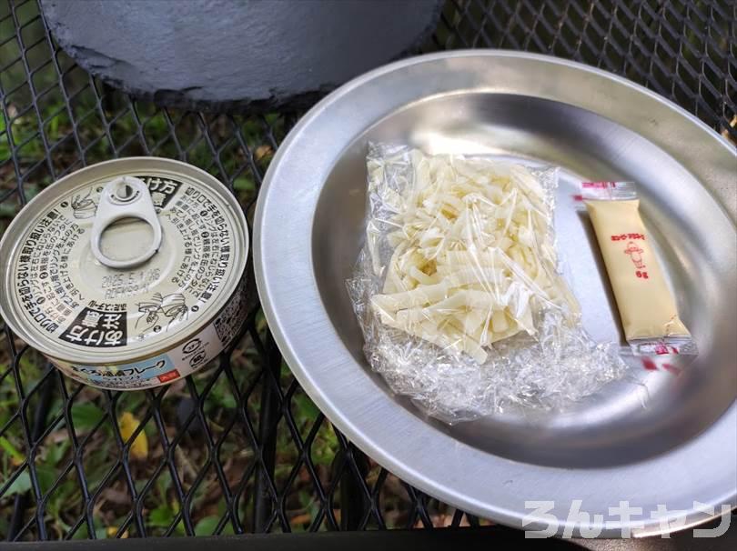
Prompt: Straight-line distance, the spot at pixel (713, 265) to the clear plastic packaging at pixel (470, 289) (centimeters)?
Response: Approximately 8.3cm.

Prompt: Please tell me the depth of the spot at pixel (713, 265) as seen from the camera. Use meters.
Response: I'd say 0.246m.

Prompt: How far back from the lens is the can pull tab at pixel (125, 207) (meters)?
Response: That's 0.215m.

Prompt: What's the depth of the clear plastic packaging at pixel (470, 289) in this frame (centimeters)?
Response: 22.0cm, roughly.

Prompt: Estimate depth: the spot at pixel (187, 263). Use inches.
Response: Its depth is about 8.3in.

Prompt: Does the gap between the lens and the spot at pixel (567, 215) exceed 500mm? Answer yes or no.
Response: No.

